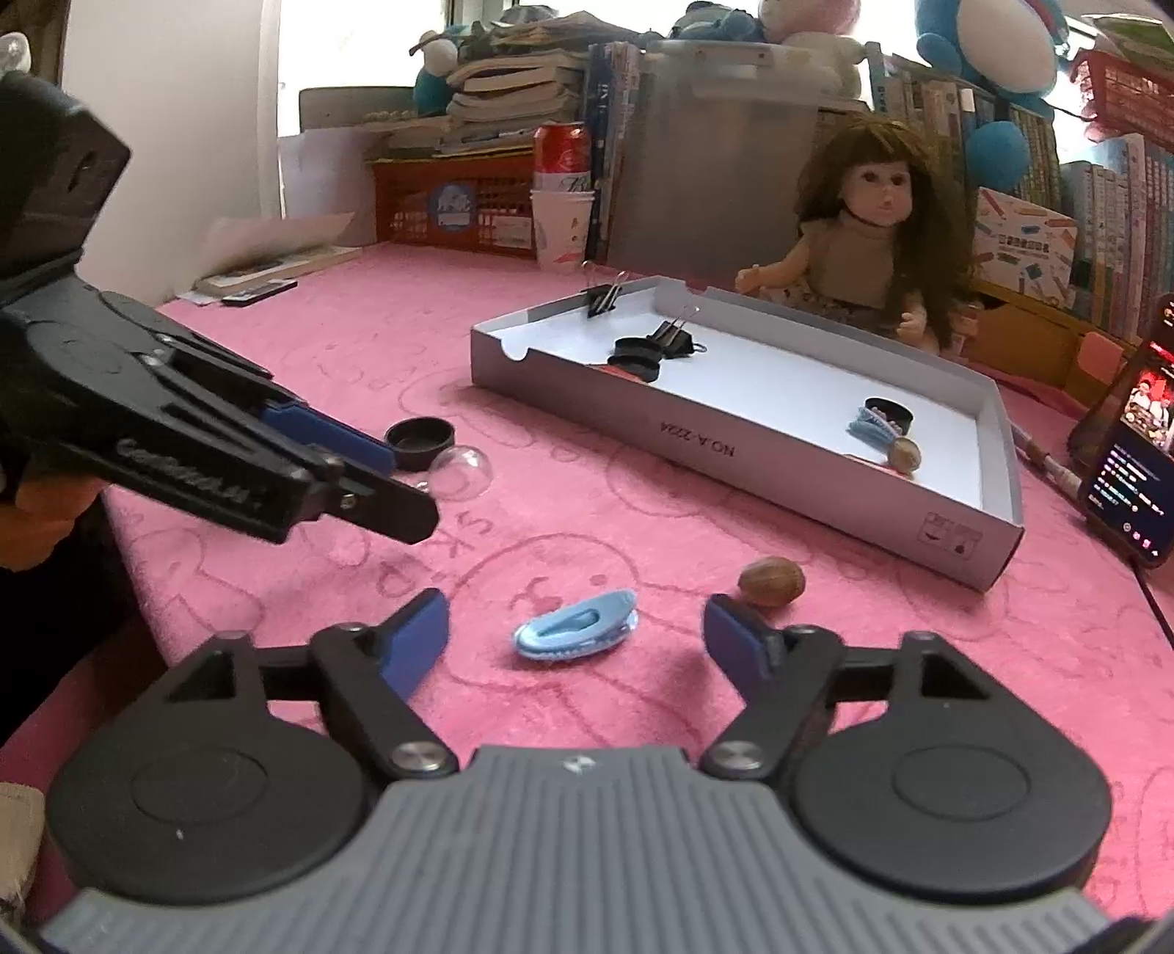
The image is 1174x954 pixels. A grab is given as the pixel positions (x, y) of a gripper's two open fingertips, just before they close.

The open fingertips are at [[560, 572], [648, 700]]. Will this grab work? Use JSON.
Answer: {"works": true}

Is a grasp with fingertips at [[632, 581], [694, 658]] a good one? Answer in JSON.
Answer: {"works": false, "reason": "misses"}

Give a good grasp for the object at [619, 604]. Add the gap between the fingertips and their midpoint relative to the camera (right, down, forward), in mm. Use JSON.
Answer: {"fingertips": [[558, 597], [601, 683]], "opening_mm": 37, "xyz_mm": [-1, 52, 163]}

